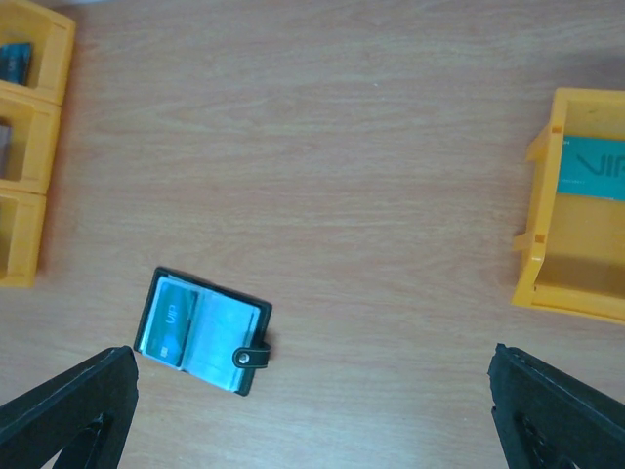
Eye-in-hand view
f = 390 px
For horizontal centring in the image, the thin pale blue credit card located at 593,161 has to move to the left.
The horizontal direction the card holder located at 202,329 must move in the image to reach the thin pale blue credit card is right.
In image terms, the vertical direction the thin pale blue credit card must move to reach the card holder located at 202,329 is down.
